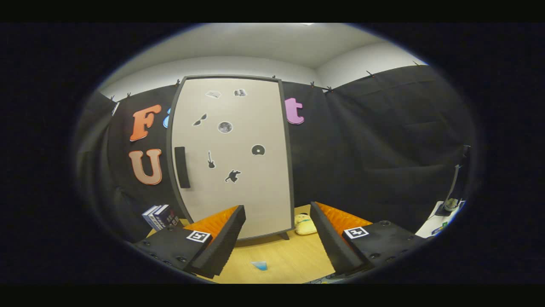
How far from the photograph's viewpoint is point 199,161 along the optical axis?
348 mm

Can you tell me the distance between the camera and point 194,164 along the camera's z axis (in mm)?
343

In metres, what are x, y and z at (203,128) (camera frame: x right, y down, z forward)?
(-0.203, -0.099, 0.350)

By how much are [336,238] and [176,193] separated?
0.424 metres

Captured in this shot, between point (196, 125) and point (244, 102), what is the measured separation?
16.8 centimetres

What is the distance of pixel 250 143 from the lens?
0.404m

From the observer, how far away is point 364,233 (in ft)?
0.231

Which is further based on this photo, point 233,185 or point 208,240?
point 233,185

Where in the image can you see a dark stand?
(451, 200)

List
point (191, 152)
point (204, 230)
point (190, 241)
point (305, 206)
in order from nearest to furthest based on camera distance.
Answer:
point (190, 241) < point (204, 230) < point (191, 152) < point (305, 206)

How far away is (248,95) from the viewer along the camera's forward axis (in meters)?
0.399

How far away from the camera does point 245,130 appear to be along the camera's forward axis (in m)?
0.398

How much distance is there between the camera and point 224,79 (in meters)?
0.365

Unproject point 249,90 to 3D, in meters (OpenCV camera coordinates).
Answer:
(-0.084, -0.259, 0.401)

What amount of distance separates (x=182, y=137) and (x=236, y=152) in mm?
168

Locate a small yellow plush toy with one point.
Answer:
[305, 224]

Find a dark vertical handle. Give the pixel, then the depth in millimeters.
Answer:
(182, 167), 307 millimeters

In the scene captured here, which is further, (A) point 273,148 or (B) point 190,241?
(A) point 273,148

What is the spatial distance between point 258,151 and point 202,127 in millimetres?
186

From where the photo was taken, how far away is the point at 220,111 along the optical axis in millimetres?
368

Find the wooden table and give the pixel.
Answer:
[289,256]

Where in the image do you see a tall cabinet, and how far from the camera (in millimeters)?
(232, 157), 384 millimeters
